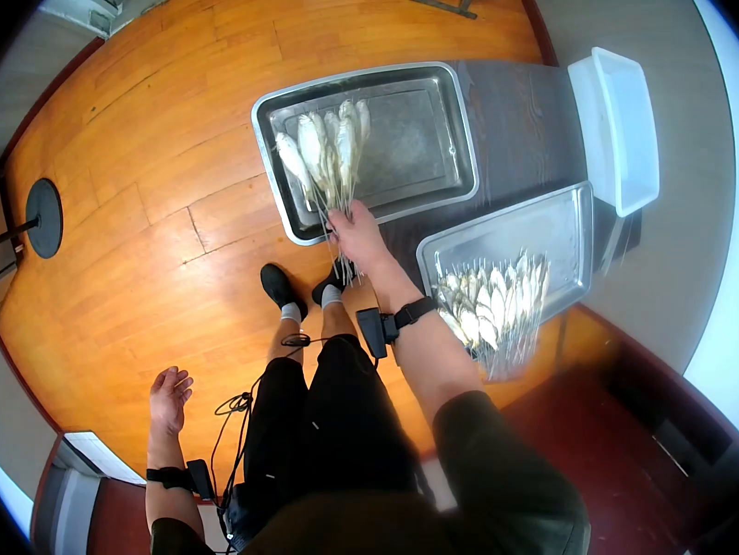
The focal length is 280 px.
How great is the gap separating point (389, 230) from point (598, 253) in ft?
2.550

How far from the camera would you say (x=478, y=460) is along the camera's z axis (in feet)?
0.745

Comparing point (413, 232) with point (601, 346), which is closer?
point (413, 232)

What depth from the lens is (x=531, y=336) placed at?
2.393 feet

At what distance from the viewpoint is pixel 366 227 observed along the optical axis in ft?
1.431

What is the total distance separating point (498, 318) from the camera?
663 millimetres

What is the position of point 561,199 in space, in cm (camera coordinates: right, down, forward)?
(52.8, -21.7, 63.2)

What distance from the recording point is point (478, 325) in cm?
63.7

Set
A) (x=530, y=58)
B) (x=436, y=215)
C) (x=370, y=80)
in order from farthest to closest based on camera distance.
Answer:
(x=530, y=58) > (x=436, y=215) > (x=370, y=80)

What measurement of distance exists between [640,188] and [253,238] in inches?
53.12

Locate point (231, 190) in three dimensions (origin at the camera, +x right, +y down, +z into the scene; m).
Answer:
(-0.496, -0.313, 0.902)

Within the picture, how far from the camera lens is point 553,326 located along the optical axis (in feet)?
5.391

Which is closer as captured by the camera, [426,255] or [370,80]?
[370,80]

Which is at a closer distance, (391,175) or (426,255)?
(391,175)

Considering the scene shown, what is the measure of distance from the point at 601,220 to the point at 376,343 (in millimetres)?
881

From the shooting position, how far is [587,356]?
1575 mm

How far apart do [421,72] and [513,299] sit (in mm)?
580

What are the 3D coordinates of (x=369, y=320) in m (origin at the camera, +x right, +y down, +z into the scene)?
(0.000, 0.058, 0.381)

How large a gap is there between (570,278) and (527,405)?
132.2 centimetres

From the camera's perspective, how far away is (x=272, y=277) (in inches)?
40.74

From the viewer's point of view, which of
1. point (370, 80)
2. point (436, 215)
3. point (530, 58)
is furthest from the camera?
point (530, 58)

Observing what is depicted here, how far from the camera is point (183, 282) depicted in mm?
975

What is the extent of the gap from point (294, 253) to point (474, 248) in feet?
2.223
